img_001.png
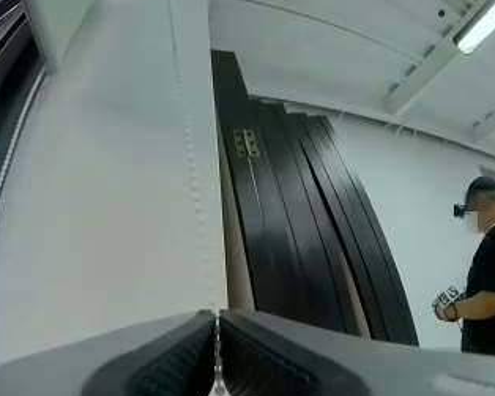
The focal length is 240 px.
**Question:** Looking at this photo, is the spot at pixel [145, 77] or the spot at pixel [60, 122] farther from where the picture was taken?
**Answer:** the spot at pixel [145, 77]

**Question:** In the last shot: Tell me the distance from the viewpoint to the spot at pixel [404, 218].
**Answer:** 5.8 feet

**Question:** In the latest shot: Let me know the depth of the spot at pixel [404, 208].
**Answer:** 5.9 feet

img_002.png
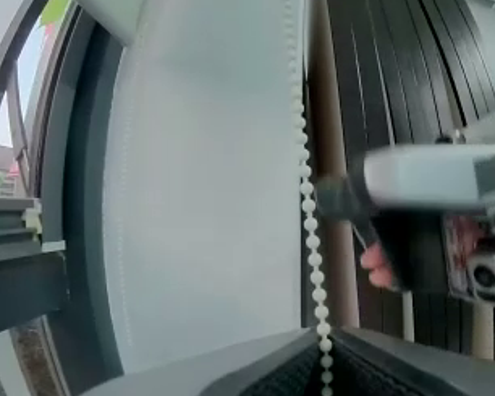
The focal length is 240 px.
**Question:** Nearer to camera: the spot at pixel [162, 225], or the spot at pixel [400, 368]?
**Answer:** the spot at pixel [400, 368]

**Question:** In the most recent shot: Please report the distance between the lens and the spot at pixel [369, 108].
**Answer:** 0.9 feet

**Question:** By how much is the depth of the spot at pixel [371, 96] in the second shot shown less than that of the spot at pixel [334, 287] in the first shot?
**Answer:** 0.5 feet

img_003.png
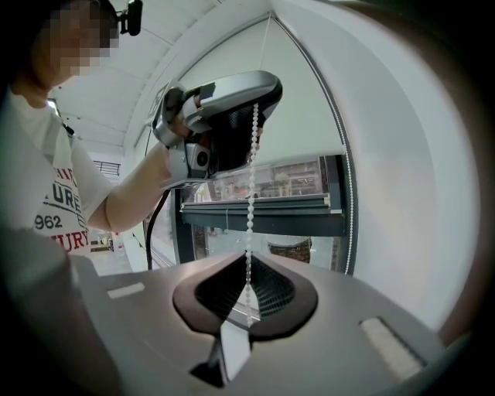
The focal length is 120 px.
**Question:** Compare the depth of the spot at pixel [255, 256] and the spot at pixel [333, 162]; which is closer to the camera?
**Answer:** the spot at pixel [255, 256]

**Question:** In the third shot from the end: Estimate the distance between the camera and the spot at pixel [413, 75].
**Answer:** 5.7 feet

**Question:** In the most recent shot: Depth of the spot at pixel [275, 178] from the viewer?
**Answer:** 1.4 feet

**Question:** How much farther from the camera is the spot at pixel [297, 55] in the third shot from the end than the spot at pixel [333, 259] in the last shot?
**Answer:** 4.1 feet

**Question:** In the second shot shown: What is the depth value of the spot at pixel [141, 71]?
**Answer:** 1.1 feet

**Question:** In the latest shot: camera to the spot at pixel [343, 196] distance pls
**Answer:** 0.9 feet

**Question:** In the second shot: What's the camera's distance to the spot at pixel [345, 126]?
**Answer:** 0.9 feet

